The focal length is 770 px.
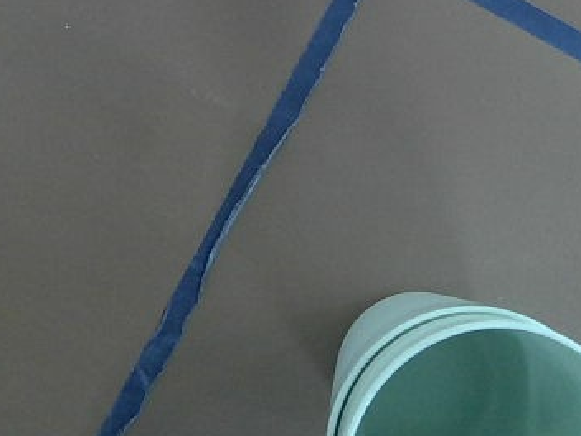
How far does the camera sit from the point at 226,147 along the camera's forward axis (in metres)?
0.273

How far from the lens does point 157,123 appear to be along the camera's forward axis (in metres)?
0.271

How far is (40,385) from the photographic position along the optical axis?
0.277m

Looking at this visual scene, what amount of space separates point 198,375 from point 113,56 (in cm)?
11.6

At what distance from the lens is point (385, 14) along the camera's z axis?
27.1cm

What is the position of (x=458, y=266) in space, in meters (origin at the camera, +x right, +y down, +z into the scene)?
(0.061, 0.018, 0.278)

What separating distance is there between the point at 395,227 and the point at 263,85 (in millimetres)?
70

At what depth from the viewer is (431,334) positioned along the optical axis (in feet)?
0.760

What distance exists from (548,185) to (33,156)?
18.4 centimetres

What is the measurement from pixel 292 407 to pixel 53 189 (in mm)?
114

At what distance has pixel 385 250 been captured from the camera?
0.277 metres

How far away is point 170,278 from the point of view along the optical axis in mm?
276

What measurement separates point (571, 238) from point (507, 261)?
0.026 meters

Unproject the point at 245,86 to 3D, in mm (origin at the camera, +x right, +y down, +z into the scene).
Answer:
(-16, -47, 271)

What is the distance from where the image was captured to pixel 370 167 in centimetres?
27.5

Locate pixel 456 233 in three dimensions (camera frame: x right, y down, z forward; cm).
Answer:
(6.0, 0.6, 27.8)

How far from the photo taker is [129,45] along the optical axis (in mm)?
269

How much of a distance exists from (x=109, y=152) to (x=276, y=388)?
10.2 centimetres
